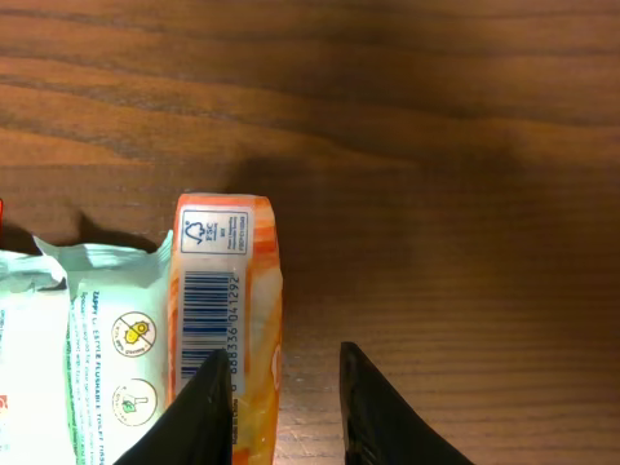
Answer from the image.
wrist-cam TCP alignment to the packet near (x=225, y=275) ... Left by 1.2 centimeters / up by 1.9 centimeters.
the packet near (x=225, y=275) distance to camera ... 10.2 centimeters.
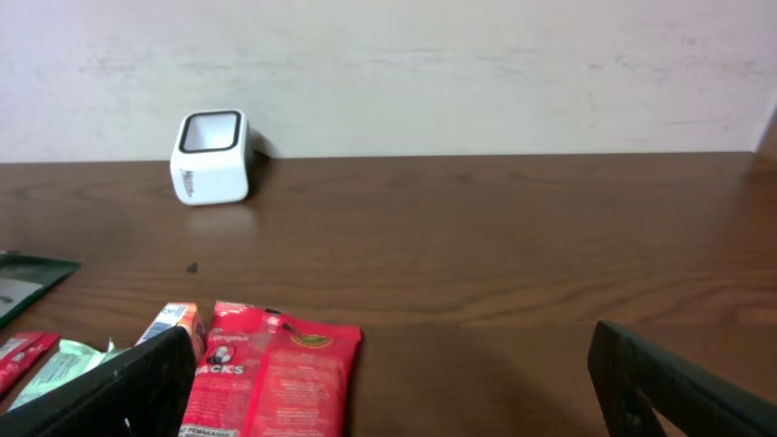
the red snack packet near (x=28, y=345) distance to camera ... 29.8 centimeters.
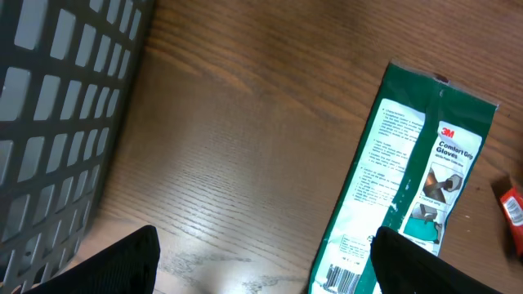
the packet near (x=422, y=141) distance to camera ... 29.0 centimeters.
